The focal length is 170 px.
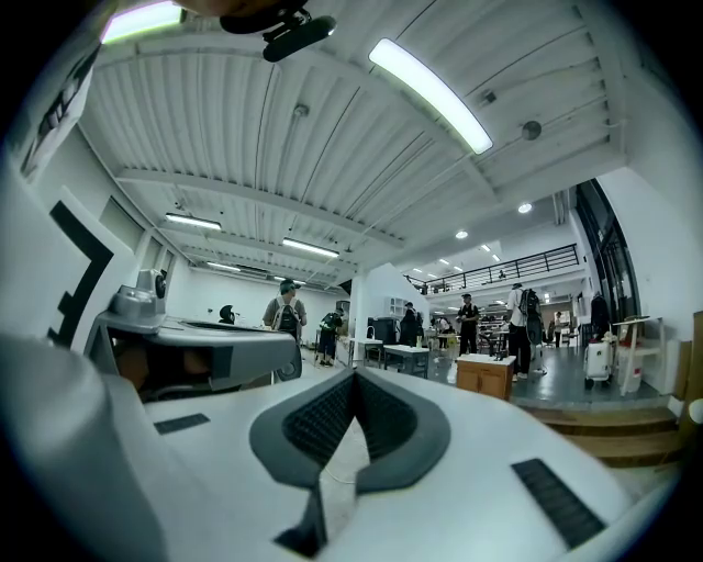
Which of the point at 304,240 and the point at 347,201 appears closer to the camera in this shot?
the point at 347,201

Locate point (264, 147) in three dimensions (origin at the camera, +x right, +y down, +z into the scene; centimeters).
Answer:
(-99.5, -150.7, 138.5)

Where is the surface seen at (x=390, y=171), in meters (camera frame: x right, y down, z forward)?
(0.427, -1.341, 1.731)

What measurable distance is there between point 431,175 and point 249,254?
4890 millimetres

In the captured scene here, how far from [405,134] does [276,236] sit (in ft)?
10.30

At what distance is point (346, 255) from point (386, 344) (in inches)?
94.61

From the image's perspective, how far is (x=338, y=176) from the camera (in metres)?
1.84

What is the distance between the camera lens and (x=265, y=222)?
2.87m

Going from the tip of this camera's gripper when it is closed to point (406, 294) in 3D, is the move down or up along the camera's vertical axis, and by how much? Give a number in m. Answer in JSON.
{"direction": "down", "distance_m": 0.289}

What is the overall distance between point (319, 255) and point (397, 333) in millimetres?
2823

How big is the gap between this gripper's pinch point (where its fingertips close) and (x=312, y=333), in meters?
5.47

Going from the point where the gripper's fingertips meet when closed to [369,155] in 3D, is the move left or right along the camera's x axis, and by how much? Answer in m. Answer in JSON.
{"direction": "right", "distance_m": 0.170}

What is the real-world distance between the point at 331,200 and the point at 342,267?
2416mm

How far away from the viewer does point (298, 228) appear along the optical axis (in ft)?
10.16

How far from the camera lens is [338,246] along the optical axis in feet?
12.45

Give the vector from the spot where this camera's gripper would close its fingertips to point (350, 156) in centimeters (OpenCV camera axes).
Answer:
(-3.3, -145.7, 144.9)

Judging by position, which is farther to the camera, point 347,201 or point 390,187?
point 347,201

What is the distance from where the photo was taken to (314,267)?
202.19 inches

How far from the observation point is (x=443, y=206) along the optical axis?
7.211 ft

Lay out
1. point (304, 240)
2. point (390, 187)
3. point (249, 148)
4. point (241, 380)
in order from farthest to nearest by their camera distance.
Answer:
point (304, 240)
point (390, 187)
point (249, 148)
point (241, 380)

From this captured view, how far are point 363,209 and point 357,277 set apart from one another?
93.12 inches

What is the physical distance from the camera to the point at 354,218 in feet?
8.96

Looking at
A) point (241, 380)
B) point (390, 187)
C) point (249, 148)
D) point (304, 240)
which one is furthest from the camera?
point (304, 240)

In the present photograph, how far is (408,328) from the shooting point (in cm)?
392.1

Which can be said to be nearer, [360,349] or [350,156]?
[350,156]

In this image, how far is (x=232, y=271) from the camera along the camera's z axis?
500.7cm

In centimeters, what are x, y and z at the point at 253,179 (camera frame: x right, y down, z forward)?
(-137.7, -142.6, 182.7)
